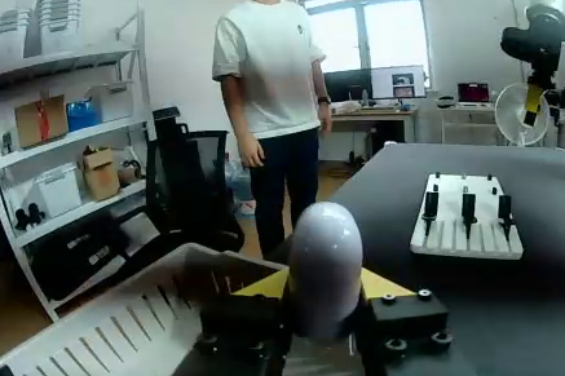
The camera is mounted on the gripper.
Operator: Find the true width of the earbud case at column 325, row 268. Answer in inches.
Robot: 1.0
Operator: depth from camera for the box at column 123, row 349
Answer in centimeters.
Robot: 15.9
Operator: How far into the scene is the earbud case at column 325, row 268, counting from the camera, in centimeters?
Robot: 8.1
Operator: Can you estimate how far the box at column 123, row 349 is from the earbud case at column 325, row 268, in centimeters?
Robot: 24.7
